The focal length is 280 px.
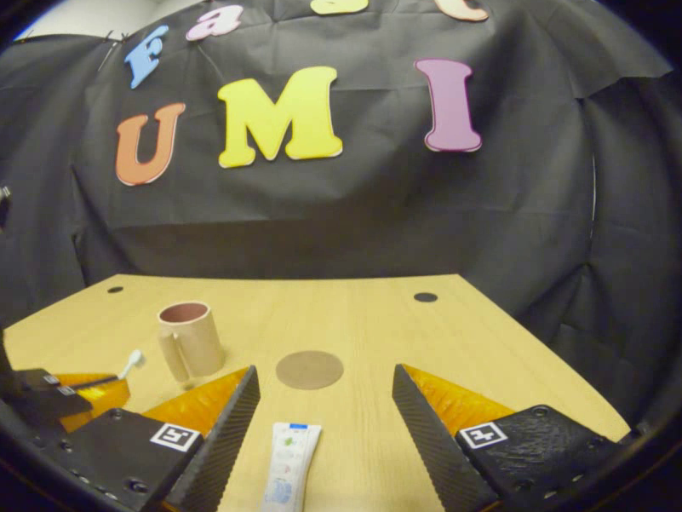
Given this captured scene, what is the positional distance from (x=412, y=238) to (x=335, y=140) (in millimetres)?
355

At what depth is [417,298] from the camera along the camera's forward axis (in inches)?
22.26

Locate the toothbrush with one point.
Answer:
(132,362)

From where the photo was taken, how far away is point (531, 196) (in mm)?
579

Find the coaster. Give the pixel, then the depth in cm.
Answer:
(309, 369), 34.1 cm

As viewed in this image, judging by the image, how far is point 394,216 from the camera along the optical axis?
673 mm

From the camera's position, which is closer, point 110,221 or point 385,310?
point 385,310

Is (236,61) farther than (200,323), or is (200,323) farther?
(236,61)

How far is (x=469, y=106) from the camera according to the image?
552 millimetres

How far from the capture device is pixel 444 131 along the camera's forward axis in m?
0.584

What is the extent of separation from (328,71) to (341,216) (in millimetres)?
494

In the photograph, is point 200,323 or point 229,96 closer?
point 200,323

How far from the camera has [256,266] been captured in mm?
734

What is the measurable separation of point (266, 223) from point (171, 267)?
0.362 m

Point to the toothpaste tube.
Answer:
[289,475]

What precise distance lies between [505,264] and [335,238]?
18.60 inches

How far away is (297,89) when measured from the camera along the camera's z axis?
2.078 feet

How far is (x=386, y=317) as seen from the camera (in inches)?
19.19

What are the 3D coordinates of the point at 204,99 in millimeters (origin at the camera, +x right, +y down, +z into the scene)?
(-432, -571, 655)

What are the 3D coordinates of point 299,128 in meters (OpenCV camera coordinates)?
(-0.110, -0.393, 0.658)

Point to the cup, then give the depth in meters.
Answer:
(190, 341), 0.293 meters
